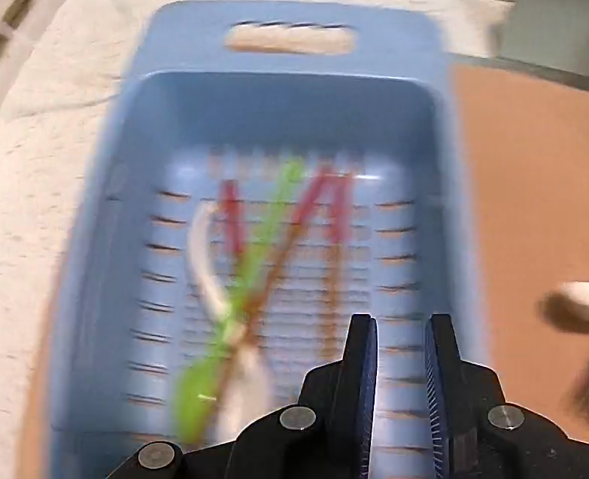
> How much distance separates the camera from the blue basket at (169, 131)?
Roughly 26.9 cm.
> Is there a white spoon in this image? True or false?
True.
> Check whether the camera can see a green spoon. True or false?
True.
